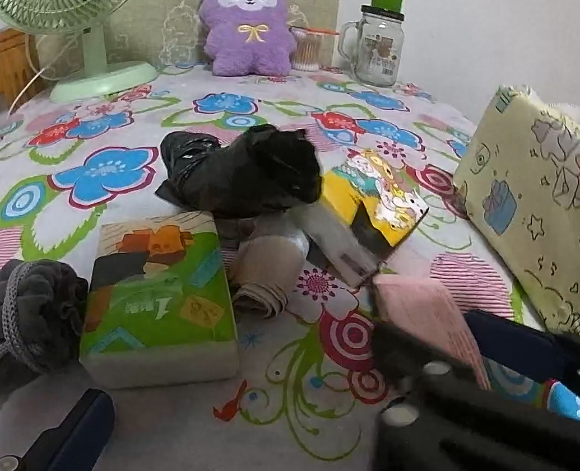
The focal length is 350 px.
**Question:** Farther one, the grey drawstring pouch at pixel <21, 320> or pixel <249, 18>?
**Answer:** pixel <249, 18>

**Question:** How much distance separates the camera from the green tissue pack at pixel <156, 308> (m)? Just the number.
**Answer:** 0.106

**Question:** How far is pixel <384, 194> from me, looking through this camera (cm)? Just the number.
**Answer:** 17.1

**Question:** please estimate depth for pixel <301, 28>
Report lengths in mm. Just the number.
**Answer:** 521

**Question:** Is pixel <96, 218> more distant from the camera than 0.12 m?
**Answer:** yes

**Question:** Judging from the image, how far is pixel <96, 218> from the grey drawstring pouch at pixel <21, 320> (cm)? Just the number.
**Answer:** 10.7

